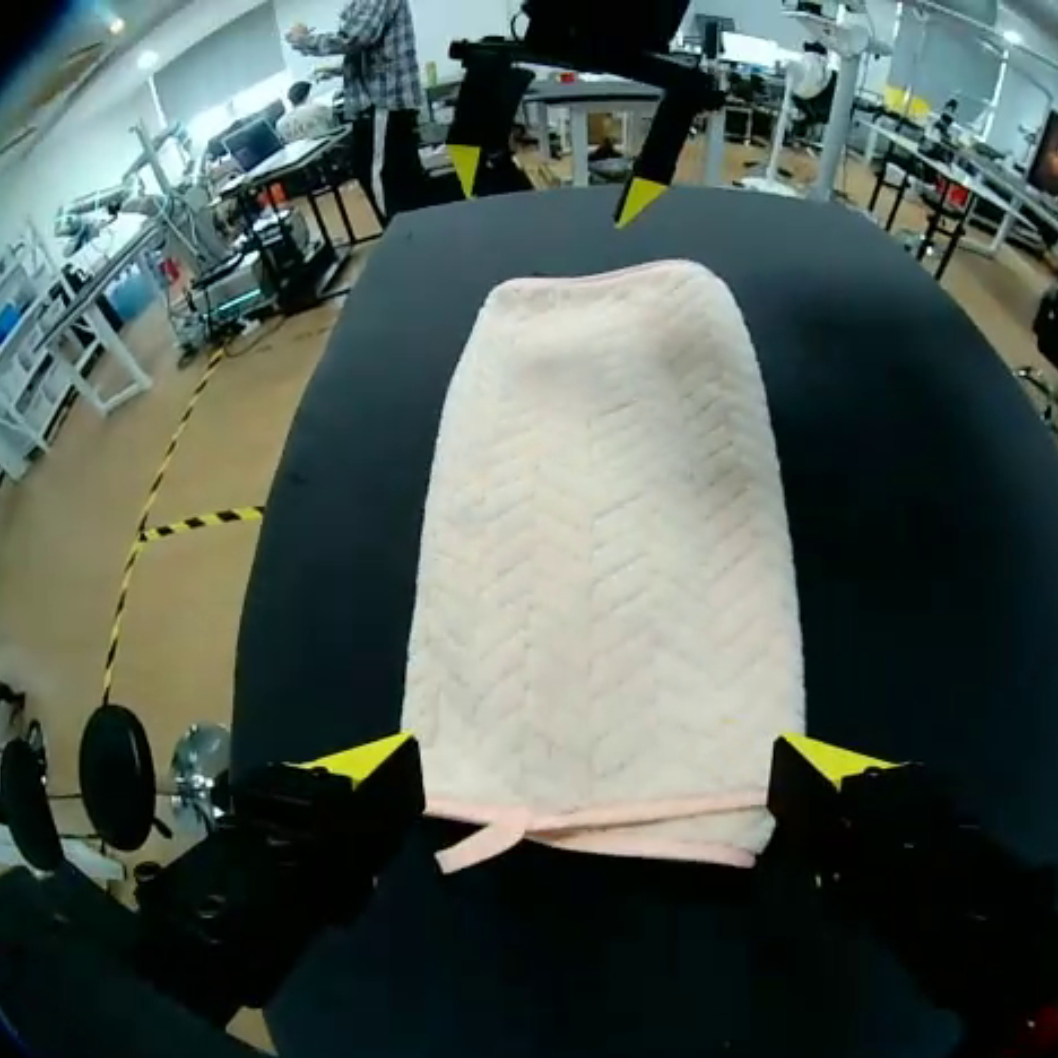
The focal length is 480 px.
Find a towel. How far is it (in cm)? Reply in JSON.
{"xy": [606, 543], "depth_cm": 21.7}
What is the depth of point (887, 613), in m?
0.226
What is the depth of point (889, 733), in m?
0.197
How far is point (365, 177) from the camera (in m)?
1.368
